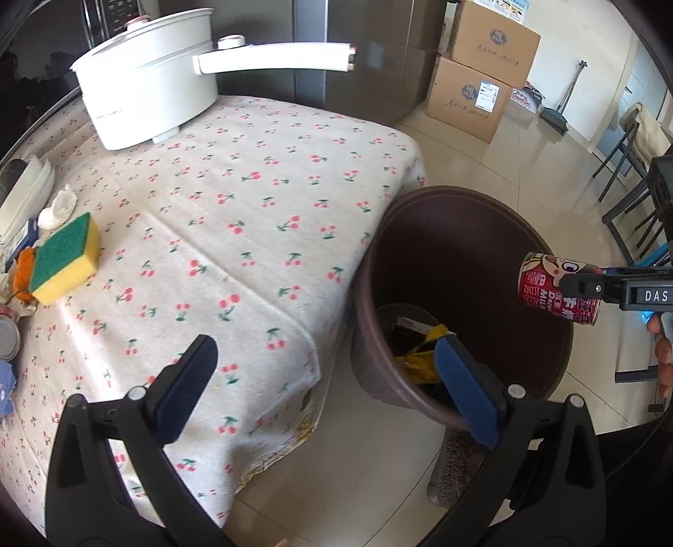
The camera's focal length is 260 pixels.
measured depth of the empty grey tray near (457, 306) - empty grey tray not found
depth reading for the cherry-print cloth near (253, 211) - 20 cm
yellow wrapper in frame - 1
